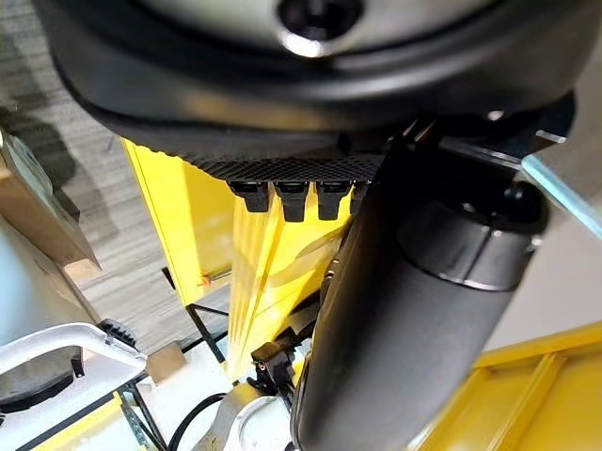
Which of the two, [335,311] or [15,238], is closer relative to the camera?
[335,311]

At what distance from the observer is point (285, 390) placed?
0.282m

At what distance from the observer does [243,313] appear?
42.8cm

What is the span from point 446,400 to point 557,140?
63 mm

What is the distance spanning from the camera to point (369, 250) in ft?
0.197

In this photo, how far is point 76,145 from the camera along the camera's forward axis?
67.5 cm

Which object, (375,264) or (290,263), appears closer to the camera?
(375,264)

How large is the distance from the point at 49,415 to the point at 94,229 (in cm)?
53.1

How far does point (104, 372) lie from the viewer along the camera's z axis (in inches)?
24.63

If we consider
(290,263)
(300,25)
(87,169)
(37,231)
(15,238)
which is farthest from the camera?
(87,169)

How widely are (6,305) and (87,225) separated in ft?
2.010

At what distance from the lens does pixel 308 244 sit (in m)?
0.307

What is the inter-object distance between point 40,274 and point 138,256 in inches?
30.55

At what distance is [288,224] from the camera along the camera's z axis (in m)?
0.239

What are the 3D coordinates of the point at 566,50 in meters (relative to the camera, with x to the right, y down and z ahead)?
(0.035, -0.026, 0.039)

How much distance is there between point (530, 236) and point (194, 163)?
7.5 centimetres

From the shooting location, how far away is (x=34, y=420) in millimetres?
563

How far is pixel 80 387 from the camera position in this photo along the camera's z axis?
1.987 feet

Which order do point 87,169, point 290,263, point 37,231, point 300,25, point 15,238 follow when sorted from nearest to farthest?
point 300,25 → point 290,263 → point 15,238 → point 37,231 → point 87,169

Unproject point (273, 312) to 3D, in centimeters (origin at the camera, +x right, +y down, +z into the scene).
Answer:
(-7.0, 12.8, 48.2)

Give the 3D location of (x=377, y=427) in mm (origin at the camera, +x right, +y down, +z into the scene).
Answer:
(17, 52, 77)

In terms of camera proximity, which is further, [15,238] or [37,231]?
[37,231]

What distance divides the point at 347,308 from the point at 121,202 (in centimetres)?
102.8
